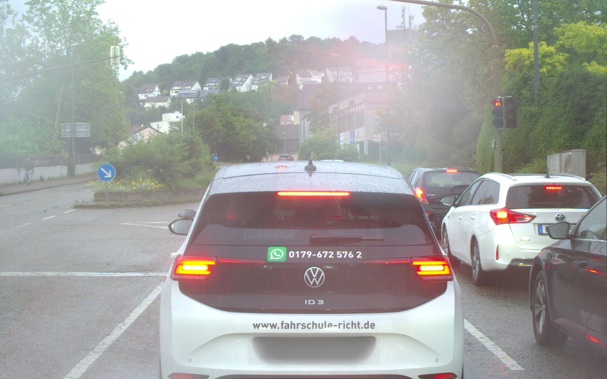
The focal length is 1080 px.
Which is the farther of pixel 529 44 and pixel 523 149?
pixel 529 44

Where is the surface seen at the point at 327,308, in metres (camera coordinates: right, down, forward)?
(0.14, 0.65, 5.76)

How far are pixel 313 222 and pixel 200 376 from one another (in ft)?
3.35

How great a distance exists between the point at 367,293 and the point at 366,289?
3 centimetres

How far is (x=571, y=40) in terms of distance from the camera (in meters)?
50.4

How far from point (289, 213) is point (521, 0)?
167 ft

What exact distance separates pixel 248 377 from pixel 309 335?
1.30ft

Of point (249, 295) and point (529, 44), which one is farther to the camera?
point (529, 44)

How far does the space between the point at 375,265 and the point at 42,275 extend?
33.3 feet

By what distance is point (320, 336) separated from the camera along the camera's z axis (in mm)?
5706

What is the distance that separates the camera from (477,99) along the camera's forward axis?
44.7 meters

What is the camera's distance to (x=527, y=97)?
33509mm

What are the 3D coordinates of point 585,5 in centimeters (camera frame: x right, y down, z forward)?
(1545, -975, 5891)

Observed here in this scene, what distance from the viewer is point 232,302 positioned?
5.92m

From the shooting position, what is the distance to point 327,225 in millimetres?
5777

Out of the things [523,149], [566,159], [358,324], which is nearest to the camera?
[358,324]

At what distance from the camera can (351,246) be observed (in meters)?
5.76

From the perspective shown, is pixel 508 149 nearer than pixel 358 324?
No

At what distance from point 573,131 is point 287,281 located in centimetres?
2461

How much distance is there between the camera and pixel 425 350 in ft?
19.0

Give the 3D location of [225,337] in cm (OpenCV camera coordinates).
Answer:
(-40, 80, 574)

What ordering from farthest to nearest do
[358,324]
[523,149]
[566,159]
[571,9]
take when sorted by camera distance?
[571,9] > [523,149] > [566,159] > [358,324]

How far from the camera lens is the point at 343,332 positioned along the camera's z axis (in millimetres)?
5707
